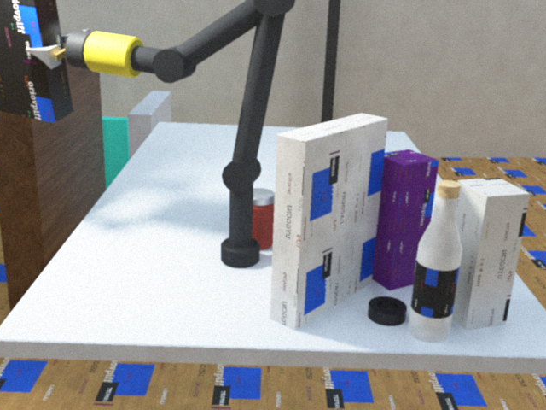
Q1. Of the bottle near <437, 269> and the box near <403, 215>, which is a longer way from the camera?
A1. the box

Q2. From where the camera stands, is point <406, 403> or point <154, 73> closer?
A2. point <154, 73>

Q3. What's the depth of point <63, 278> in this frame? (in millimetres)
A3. 1057 millimetres

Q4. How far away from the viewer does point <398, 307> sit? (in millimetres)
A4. 966 millimetres

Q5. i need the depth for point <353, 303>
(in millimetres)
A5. 1010 millimetres

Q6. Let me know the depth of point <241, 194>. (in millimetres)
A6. 1078 millimetres

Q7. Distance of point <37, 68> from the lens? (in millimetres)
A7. 1092 millimetres

